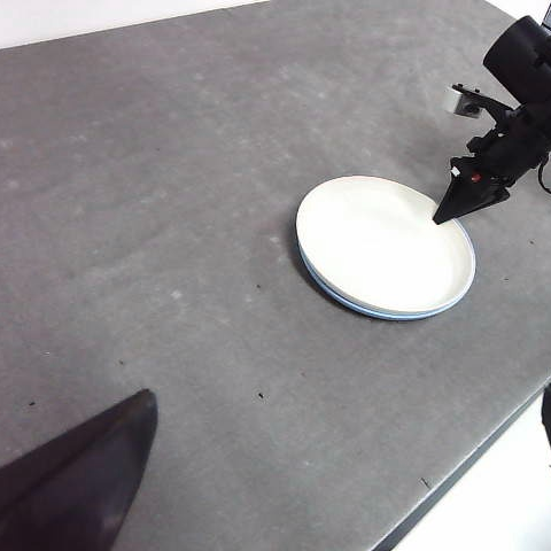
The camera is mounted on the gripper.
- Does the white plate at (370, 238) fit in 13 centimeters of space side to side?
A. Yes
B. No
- B. No
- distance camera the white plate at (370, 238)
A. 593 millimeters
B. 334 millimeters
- A. 593 millimeters
